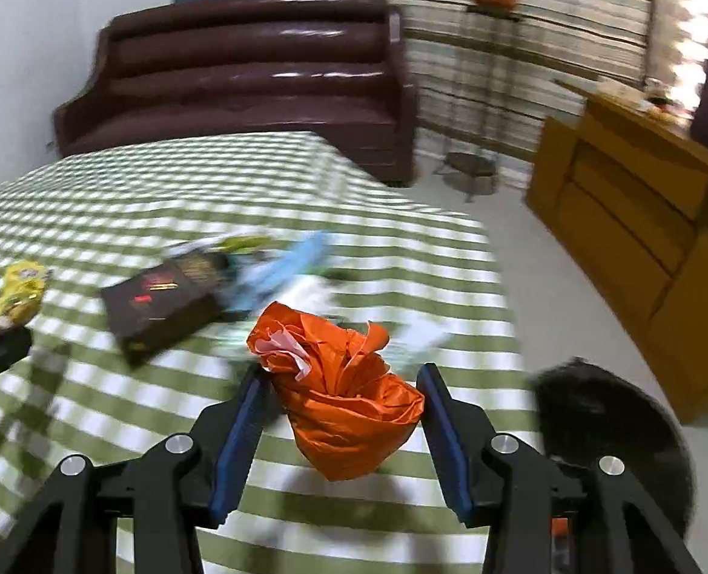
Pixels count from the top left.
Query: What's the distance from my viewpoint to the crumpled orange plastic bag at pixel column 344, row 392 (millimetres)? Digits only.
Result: 104
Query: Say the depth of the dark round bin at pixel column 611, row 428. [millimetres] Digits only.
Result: 305
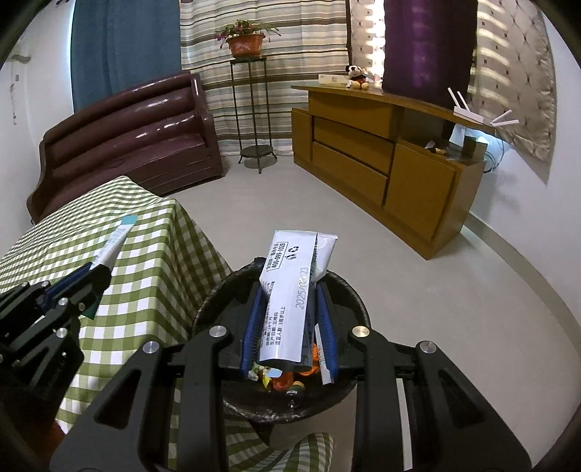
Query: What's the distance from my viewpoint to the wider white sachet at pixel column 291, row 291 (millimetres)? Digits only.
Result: 103
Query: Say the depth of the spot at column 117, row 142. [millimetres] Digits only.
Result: 1457
